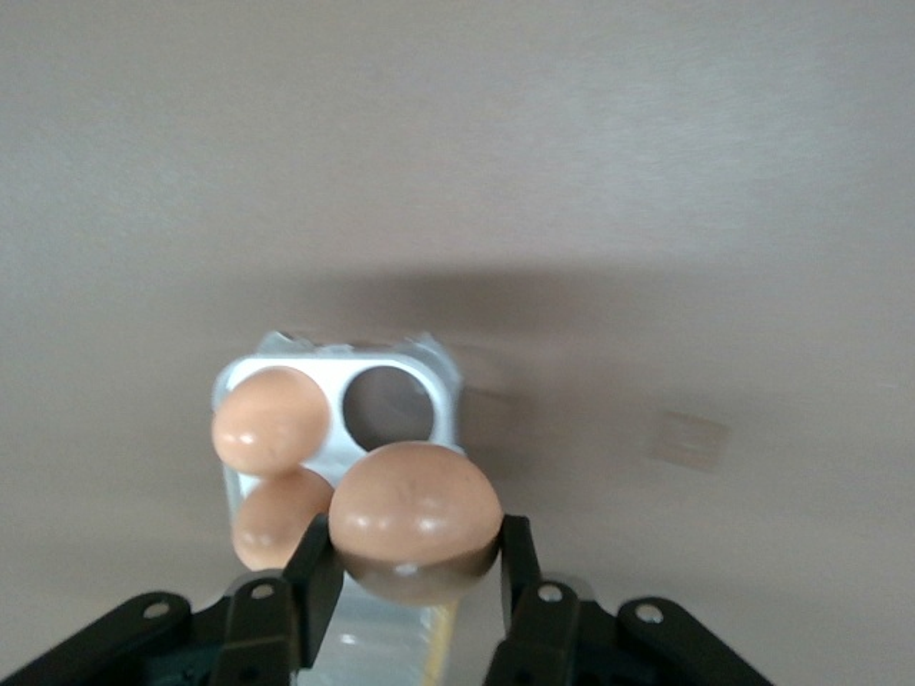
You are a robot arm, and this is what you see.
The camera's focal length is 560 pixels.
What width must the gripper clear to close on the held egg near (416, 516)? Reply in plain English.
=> The held egg near (416, 516) is approximately 4.4 centimeters in width.
